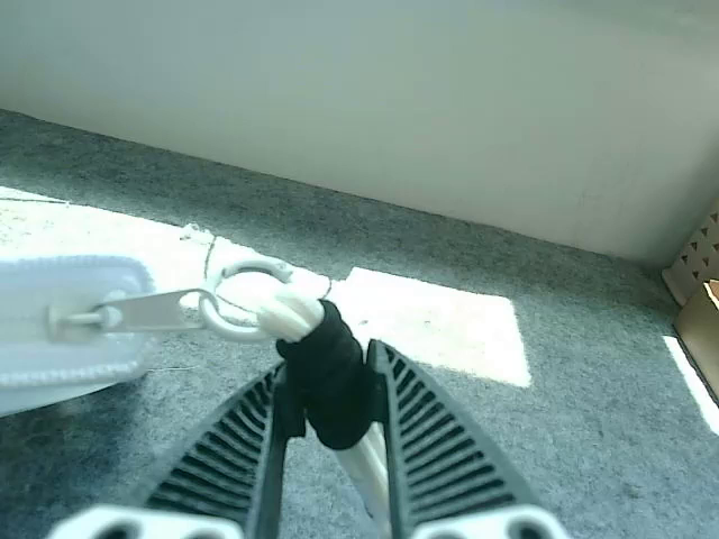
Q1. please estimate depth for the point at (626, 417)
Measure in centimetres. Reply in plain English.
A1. From where the picture was taken, the point at (626, 417) is about 35 cm away.

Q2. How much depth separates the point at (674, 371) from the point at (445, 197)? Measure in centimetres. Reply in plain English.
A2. Taking the point at (674, 371) as the reference, the point at (445, 197) is farther away by 10 cm.

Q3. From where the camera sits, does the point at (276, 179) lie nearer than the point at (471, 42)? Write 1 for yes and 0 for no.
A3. 0

